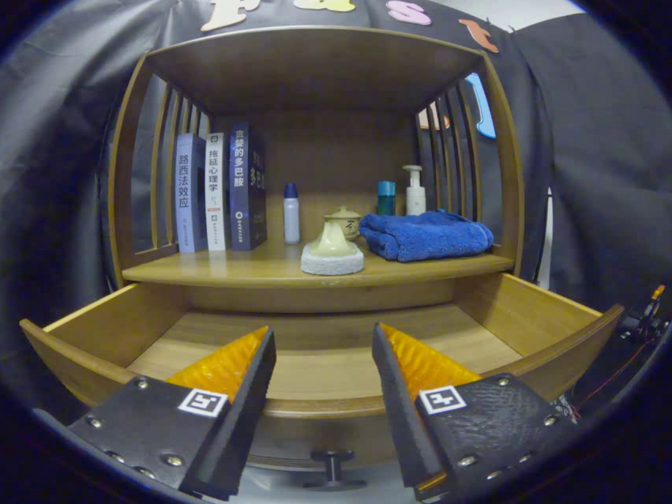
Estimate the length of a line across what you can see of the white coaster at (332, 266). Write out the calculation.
Physical size ≈ 7.1 cm
Edges: (301, 261), (363, 258)
Size in pixels = √((363 - 301)² + (261 - 258)²) = 62 px
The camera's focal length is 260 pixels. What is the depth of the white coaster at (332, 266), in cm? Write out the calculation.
Depth = focal length × physical size / size in pixels = 260 × 7.1 / 62 = 29.8 cm
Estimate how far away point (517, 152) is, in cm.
27.0
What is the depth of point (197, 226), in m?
0.435
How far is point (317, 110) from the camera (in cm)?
58.9
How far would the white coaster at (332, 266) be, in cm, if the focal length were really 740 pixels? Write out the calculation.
Depth = focal length × physical size / size in pixels = 740 × 7.1 / 62 = 84.7 cm
